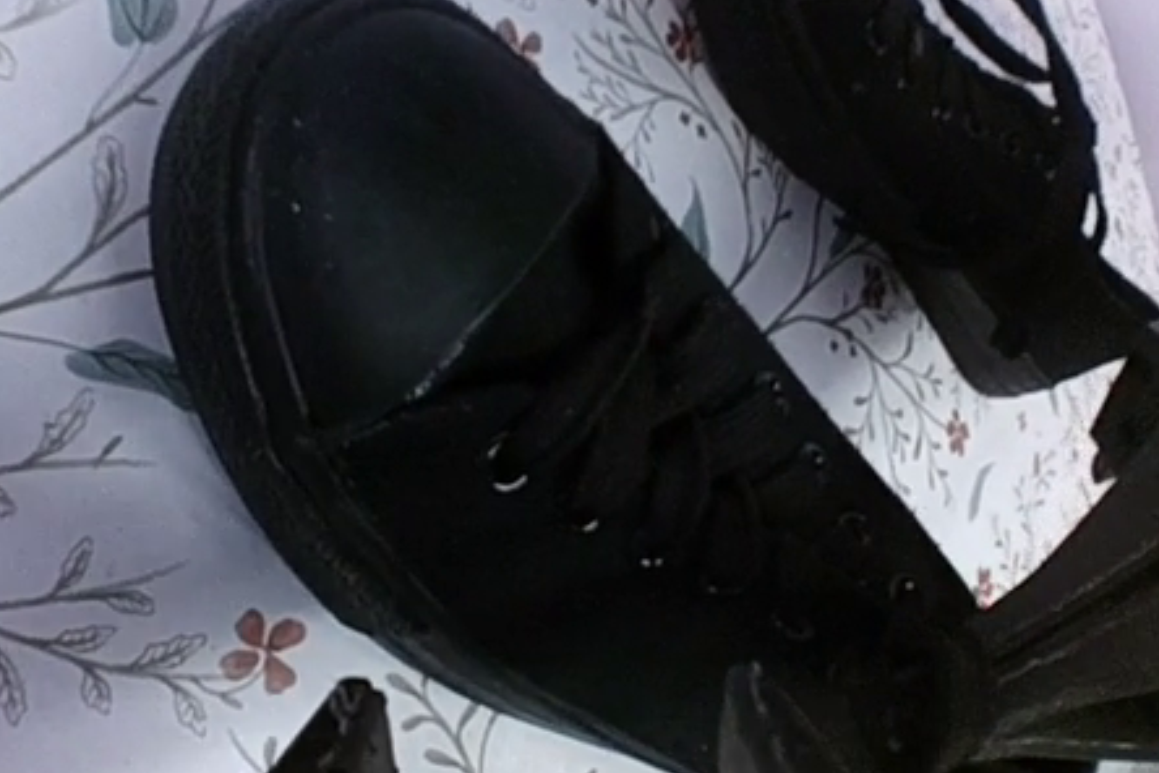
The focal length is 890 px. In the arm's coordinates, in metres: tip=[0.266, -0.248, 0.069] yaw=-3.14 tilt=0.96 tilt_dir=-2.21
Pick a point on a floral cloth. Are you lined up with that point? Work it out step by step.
Floral cloth: pixel (24, 654)
Where the gripper would land if lowered straight down: (324, 644)
Offset right in the picture ~ -0.050 m
Offset up in the picture ~ -0.002 m
Picture right, in the arm's axes = (cos(yaw), sin(yaw)) = (cos(-3.14), sin(-3.14)) = (-1.000, -0.002)
Picture up, in the arm's axes = (-sin(yaw), cos(yaw)) = (0.002, -1.000)
Move = offset right * picture right + offset up * picture up = -0.050 * (-1.000, -0.002) + (-0.002) * (0.002, -1.000) = (0.050, 0.002) m
Goal = tip + move = (0.266, -0.248) + (0.050, 0.002) = (0.316, -0.246) m
Distance to move = sqrt(0.050**2 + 0.002**2) = 0.050 m
Lined up (within 0.02 m)? 0.050 >= 0.02, so no
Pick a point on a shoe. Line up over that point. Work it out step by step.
Shoe: pixel (946, 160)
Where the gripper would land if lowered straight down: (324, 644)
Offset right in the picture ~ 0.159 m
Offset up in the picture ~ 0.117 m
Picture right, in the arm's axes = (cos(yaw), sin(yaw)) = (cos(-3.14), sin(-3.14)) = (-1.000, -0.002)
Picture up, in the arm's axes = (-sin(yaw), cos(yaw)) = (0.002, -1.000)
Move = offset right * picture right + offset up * picture up = 0.159 * (-1.000, -0.002) + 0.117 * (0.002, -1.000) = (-0.159, -0.117) m
Goal = tip + move = (0.266, -0.248) + (-0.159, -0.117) = (0.107, -0.365) m
Distance to move = sqrt((-0.159)**2 + (-0.117)**2) = 0.197 m
Lined up before the move (within 0.02 m)? 0.197 >= 0.02, so no
